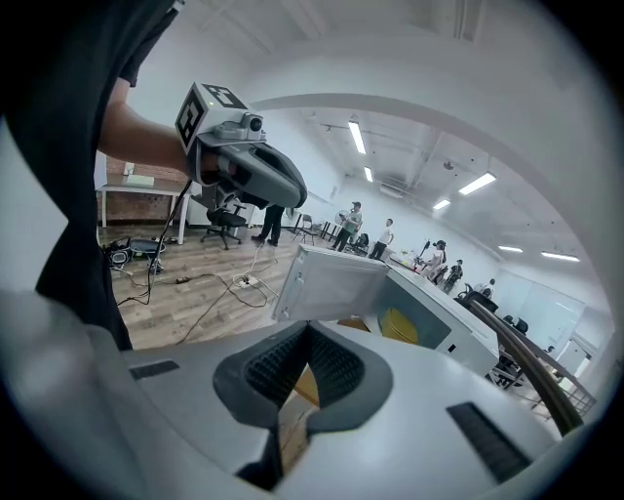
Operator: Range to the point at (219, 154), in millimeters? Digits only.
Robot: 129
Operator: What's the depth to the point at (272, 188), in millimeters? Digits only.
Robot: 144
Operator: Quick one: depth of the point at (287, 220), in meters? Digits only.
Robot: 4.399
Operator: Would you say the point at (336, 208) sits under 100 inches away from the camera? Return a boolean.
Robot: false
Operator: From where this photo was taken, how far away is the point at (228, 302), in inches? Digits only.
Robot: 50.3
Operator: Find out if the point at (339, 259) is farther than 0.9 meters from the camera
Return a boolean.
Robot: false
